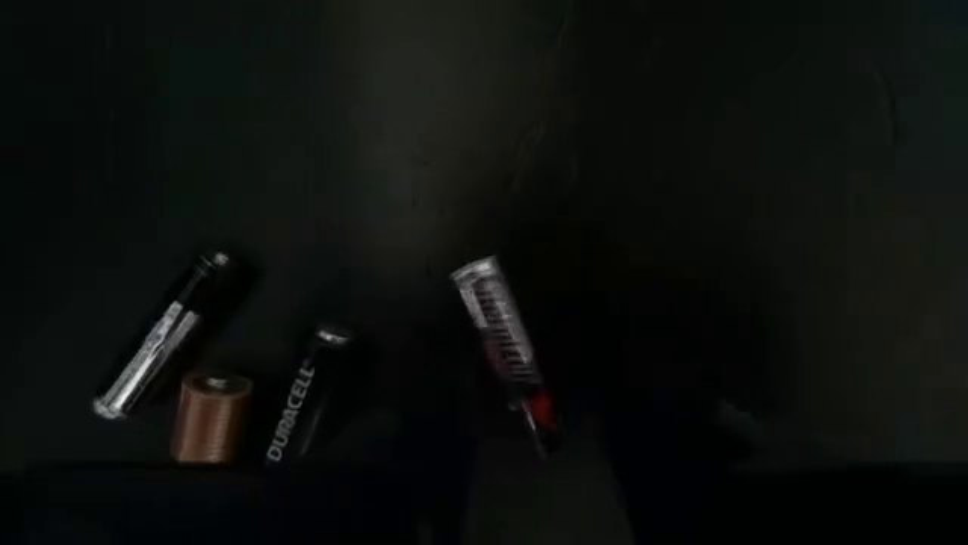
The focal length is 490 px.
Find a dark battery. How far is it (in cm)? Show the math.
Position in the image: (197, 294)
Opposite edges: (107, 418), (226, 253)
Span in pixels = √((226 - 107)² + (418 - 253)²) = 203 px
Real span ≈ 3.9 cm
Depth = focal length × real span / span in pixels = 490 × 3.9 / 203 = 9.4 cm
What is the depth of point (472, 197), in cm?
9.5
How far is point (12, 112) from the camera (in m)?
0.099
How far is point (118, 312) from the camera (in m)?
0.102
